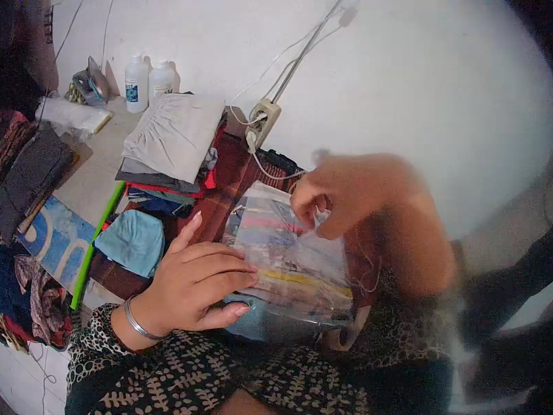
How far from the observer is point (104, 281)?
1.134 feet

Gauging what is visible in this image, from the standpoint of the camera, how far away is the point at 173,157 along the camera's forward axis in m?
0.37

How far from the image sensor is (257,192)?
0.987ft

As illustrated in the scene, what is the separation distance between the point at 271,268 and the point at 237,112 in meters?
0.55

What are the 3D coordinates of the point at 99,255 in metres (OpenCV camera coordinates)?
(-0.407, 0.109, 0.357)

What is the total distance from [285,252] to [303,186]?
3.44 inches

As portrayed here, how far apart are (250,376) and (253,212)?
0.770 ft

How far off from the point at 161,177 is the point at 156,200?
9.0 centimetres

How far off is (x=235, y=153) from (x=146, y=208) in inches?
13.39

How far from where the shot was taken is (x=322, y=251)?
283mm

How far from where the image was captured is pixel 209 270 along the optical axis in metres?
0.18

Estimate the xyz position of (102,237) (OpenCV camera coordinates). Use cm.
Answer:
(-37.2, 6.1, 34.2)

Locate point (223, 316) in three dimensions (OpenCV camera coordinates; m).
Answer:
(-0.050, 0.107, 0.183)

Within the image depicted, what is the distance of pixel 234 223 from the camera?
0.867 ft

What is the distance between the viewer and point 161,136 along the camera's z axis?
362mm

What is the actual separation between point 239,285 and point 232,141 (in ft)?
1.94

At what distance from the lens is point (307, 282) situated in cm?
23.9

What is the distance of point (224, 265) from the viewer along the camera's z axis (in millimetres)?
190
